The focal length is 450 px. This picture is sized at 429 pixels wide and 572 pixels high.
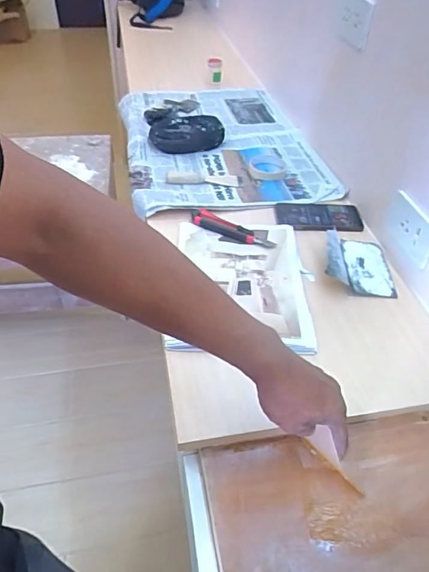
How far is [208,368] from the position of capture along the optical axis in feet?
2.01

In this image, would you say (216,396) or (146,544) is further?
(146,544)

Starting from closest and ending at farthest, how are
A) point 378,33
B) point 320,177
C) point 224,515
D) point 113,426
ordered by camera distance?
point 224,515 < point 320,177 < point 378,33 < point 113,426

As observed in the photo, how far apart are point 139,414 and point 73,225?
126.8 centimetres

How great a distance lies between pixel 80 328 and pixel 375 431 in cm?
133.9

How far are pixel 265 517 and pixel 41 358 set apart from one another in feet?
4.34

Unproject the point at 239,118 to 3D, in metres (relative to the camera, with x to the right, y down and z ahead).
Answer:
(0.066, -0.444, 1.197)

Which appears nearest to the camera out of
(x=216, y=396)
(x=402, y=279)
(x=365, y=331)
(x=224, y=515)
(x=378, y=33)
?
(x=224, y=515)

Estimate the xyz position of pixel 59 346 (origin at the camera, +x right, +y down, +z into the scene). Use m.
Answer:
(-0.571, 0.223, 1.665)

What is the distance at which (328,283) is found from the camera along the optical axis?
0.74 m

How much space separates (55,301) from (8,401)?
0.37m

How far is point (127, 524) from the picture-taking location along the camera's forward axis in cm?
123.0

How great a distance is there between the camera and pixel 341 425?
0.47 m

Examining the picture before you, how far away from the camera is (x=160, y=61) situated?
70.36 inches

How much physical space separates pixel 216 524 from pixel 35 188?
0.41 m

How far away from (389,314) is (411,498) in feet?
0.89

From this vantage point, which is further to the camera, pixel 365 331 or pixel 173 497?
pixel 173 497

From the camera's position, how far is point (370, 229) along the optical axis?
0.84 m

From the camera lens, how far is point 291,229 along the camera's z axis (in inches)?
32.61

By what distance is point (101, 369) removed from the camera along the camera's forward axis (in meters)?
1.61

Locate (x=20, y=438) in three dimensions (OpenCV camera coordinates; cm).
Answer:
(-60.5, 47.4, 140.4)

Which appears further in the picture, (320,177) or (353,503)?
(320,177)

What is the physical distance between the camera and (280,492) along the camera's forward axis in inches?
20.50
